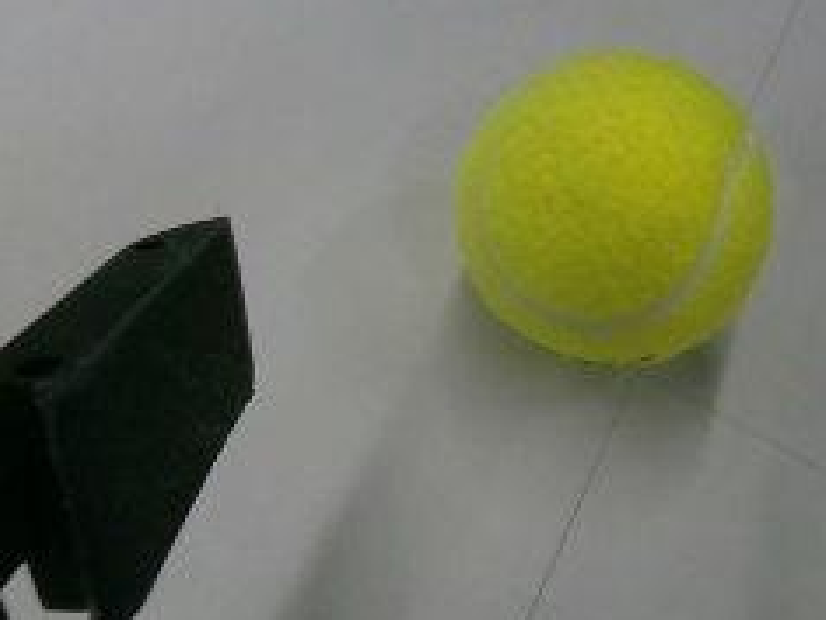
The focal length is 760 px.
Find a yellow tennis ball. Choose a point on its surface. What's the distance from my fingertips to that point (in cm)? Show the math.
Where the fingertips would meet: at (547, 293), depth ≈ 10.8 cm
Yellow tennis ball: at (614, 211), depth ≈ 13.5 cm
Forward = object depth − fingertip depth = 13.5 − 10.8 = 2.7 cm
Right of the fingertips ≈ 1.3 cm
Down from the fingertips ≈ -1.6 cm
Total distance = √(forward² + right² + down²) = √(2.7² + 1.3² + (-1.6)²) = 3.4 cm
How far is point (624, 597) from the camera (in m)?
0.157
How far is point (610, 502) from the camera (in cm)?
16.7
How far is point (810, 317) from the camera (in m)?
0.208
